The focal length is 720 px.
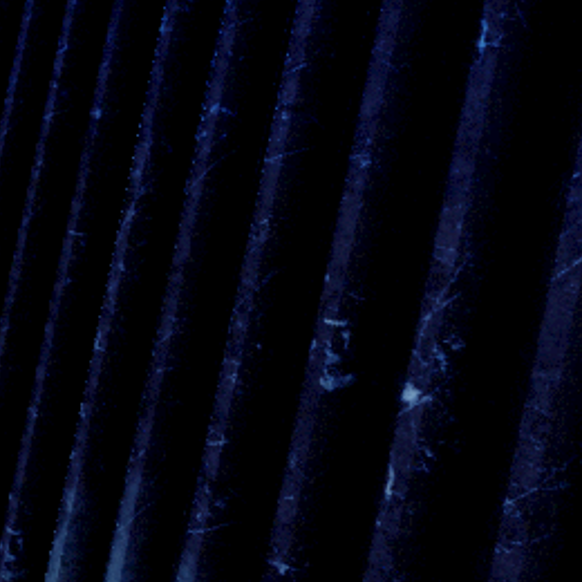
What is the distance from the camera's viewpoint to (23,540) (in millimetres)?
4895

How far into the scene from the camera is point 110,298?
4382mm

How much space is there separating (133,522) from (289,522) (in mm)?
1084

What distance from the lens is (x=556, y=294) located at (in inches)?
117

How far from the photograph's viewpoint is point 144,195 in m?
4.27

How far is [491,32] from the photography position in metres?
3.07

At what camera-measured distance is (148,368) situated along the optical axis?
4.29 metres

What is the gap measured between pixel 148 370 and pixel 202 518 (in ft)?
2.79

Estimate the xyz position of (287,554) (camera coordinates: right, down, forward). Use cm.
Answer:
(-4, 121, 369)

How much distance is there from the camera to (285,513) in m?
3.69

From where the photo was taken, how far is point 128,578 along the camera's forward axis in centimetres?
432

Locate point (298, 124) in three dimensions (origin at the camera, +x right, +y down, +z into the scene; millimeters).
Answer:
(33, -882, 3663)

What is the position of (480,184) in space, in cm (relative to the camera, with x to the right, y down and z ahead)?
(81, -48, 316)

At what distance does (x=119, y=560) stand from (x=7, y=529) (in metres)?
1.06

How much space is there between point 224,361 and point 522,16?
223 centimetres

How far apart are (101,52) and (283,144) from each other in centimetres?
183

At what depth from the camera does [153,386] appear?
13.7ft
